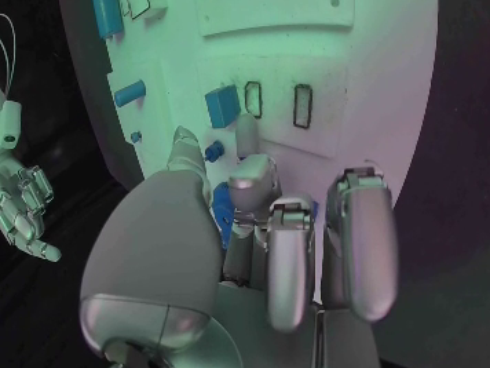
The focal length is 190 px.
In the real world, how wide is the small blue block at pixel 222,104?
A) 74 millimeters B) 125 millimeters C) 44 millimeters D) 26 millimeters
D
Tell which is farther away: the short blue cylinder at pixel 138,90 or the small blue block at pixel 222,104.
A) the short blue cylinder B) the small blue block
A
